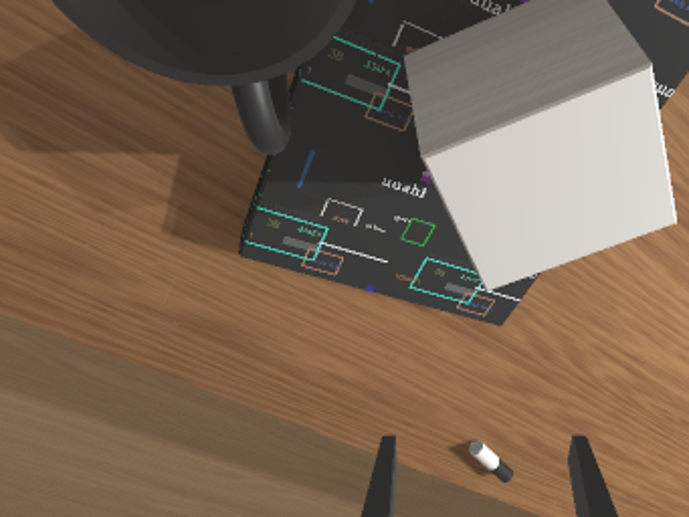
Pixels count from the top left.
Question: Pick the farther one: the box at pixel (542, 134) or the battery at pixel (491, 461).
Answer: Farther: the battery

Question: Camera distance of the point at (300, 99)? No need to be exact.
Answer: Maybe 25 cm.

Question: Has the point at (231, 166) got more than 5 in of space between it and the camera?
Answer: Yes.

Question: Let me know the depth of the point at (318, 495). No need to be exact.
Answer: Approximately 162 cm.

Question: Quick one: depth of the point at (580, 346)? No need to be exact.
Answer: Approximately 37 cm.

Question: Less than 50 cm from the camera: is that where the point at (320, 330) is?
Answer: Yes.

